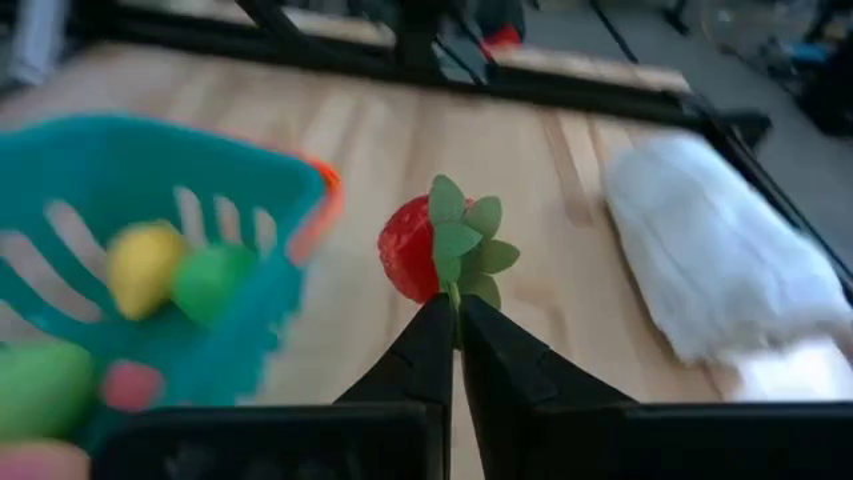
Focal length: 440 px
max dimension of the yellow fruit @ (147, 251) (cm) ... 5.7
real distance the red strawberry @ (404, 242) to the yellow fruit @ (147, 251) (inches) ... 7.6
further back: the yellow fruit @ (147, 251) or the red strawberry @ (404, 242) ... yellow fruit
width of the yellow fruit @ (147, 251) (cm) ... 3.8
